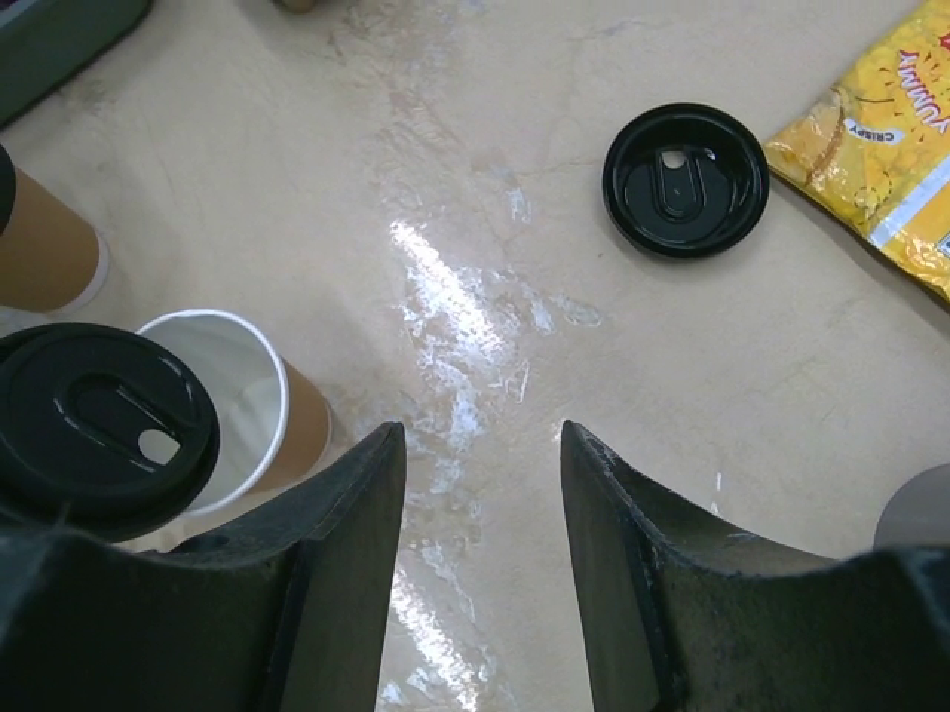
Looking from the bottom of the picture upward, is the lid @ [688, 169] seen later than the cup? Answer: yes
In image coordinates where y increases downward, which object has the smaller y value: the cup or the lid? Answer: the lid
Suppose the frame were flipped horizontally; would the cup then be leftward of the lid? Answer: no
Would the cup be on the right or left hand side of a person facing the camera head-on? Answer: right
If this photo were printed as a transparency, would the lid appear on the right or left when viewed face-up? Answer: right
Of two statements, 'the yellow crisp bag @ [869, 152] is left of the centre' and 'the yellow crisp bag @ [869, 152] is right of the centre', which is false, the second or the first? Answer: the first
